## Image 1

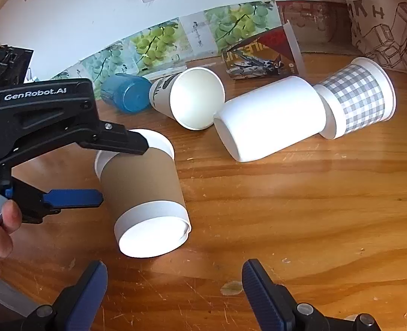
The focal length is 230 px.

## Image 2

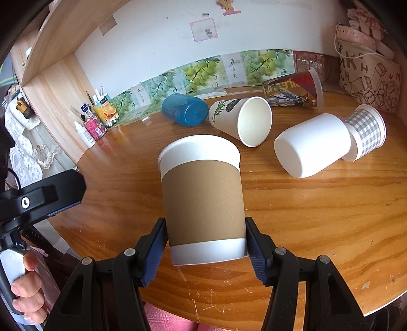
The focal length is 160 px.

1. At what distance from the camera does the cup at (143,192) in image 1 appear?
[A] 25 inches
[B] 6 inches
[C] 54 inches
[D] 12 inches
[B]
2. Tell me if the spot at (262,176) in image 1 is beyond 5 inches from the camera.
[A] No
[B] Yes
[B]
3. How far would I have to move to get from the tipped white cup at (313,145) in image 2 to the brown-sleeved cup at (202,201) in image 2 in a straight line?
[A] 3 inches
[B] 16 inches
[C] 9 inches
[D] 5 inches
[D]
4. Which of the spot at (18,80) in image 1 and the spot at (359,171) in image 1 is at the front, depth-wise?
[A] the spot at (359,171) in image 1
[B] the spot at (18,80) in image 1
[B]
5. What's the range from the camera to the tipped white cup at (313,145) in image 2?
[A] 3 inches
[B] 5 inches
[B]
